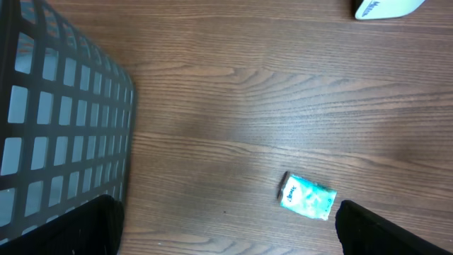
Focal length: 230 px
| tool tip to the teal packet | 28.4 cm |
